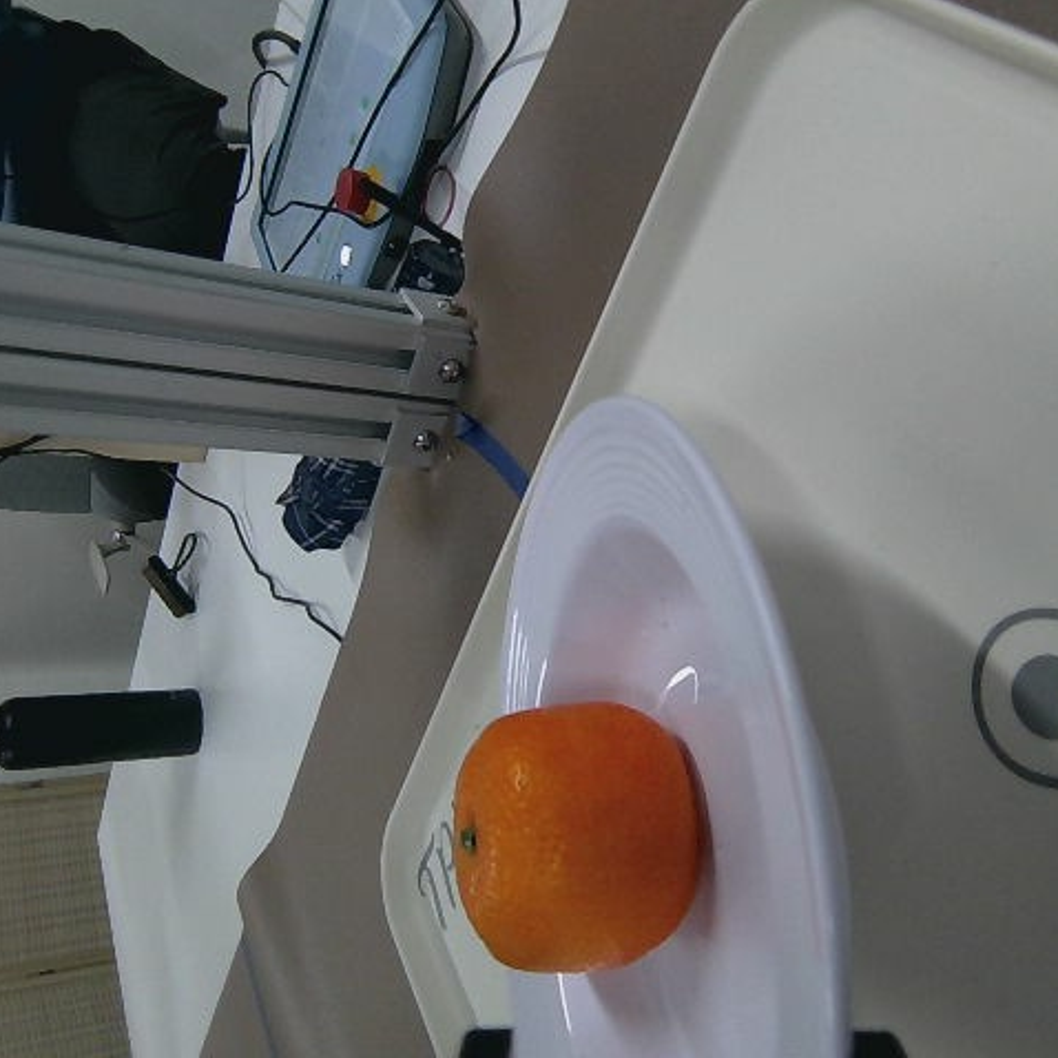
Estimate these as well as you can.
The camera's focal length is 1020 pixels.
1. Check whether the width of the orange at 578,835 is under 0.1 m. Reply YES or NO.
YES.
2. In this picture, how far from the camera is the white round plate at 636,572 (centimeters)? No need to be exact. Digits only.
25
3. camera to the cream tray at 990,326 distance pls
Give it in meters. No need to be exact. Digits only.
0.22
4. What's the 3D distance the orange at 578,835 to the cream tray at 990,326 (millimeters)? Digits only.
138
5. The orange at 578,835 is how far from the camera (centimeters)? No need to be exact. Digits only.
21
